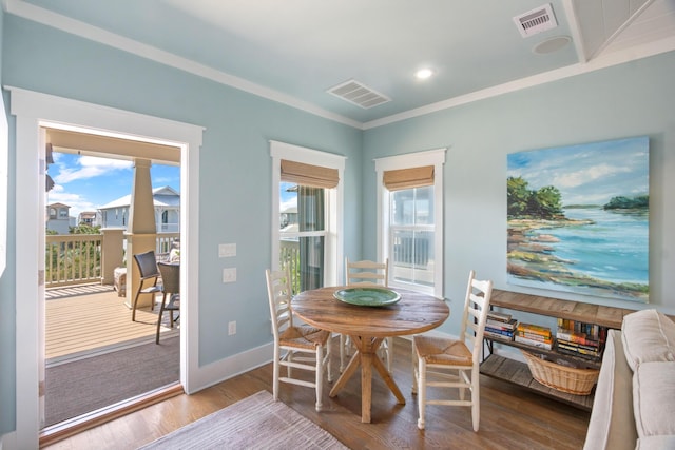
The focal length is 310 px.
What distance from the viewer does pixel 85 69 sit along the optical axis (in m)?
2.06

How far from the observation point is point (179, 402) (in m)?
2.41

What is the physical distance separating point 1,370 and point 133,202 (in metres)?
3.59

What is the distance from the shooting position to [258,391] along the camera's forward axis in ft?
8.39

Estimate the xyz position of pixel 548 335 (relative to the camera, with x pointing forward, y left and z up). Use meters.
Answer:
(2.40, -1.65, -0.86)

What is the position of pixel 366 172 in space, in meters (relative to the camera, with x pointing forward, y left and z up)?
(4.15, -0.39, 0.71)

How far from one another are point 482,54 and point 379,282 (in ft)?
8.45

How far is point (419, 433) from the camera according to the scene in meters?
2.05

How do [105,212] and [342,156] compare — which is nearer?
[342,156]

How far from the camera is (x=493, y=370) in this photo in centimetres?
260

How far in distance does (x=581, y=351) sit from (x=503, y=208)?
51.7 inches

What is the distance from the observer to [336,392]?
245cm

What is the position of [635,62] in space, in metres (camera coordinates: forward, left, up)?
(2.32, -2.25, 1.23)

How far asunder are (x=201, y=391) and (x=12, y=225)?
176cm

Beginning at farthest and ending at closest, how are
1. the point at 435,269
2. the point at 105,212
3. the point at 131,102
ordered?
the point at 105,212
the point at 435,269
the point at 131,102

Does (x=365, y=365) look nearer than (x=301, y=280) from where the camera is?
Yes

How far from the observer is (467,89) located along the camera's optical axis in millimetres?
3027

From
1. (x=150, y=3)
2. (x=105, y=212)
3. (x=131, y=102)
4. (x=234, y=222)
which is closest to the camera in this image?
(x=150, y=3)

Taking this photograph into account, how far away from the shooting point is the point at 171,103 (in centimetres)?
244

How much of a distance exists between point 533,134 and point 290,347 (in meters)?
2.80

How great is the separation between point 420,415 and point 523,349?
1052 millimetres

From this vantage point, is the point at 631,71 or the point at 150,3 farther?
the point at 631,71

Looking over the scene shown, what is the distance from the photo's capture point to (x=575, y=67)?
8.37 feet
